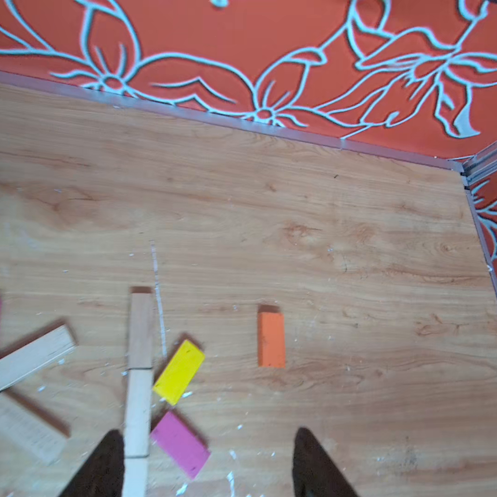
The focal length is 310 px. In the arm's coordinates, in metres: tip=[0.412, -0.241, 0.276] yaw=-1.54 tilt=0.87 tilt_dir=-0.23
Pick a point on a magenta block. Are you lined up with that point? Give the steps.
Magenta block: pixel (173, 437)
Where the gripper would land if it went straight down: (139, 410)
Gap right in the image: about 0.035 m
Gap up in the image: about -0.024 m
Image right, in the arm's axes = (cos(yaw), sin(yaw)) = (cos(-1.54), sin(-1.54)) = (0.031, -1.000)
Image up, in the arm's axes = (-sin(yaw), cos(yaw)) = (1.000, 0.031)
Move = gap right * image right + gap up * image up = 0.035 * (0.031, -1.000) + (-0.024) * (1.000, 0.031) = (-0.023, -0.036) m
New position = tip + move = (0.412, -0.241) + (-0.023, -0.036) = (0.389, -0.277) m
Length of the move = sqrt((-0.023)^2 + (-0.036)^2) = 0.043 m
Lined up (within 0.02 m)? 0.043 >= 0.02, so no
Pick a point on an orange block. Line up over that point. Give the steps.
Orange block: pixel (272, 337)
Where the gripper would land if it went straight down: (139, 410)
Gap right in the image: about 0.152 m
Gap up in the image: about 0.074 m
Image right, in the arm's axes = (cos(yaw), sin(yaw)) = (cos(-1.54), sin(-1.54)) = (0.031, -1.000)
Image up, in the arm's axes = (-sin(yaw), cos(yaw)) = (1.000, 0.031)
Move = gap right * image right + gap up * image up = 0.152 * (0.031, -1.000) + 0.074 * (1.000, 0.031) = (0.079, -0.150) m
New position = tip + move = (0.412, -0.241) + (0.079, -0.150) = (0.491, -0.391) m
Length of the move = sqrt(0.079^2 + (-0.150)^2) = 0.170 m
Already lined up (within 0.02 m)? 0.170 >= 0.02, so no
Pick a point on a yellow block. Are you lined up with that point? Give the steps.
Yellow block: pixel (170, 387)
Where the gripper would land if it went straight down: (139, 410)
Gap right in the image: about 0.031 m
Gap up in the image: about 0.021 m
Image right, in the arm's axes = (cos(yaw), sin(yaw)) = (cos(-1.54), sin(-1.54)) = (0.031, -1.000)
Image up, in the arm's axes = (-sin(yaw), cos(yaw)) = (1.000, 0.031)
Move = gap right * image right + gap up * image up = 0.031 * (0.031, -1.000) + 0.021 * (1.000, 0.031) = (0.022, -0.030) m
New position = tip + move = (0.412, -0.241) + (0.022, -0.030) = (0.434, -0.271) m
Length of the move = sqrt(0.022^2 + (-0.030)^2) = 0.037 m
Lined up (within 0.02 m)? 0.037 >= 0.02, so no
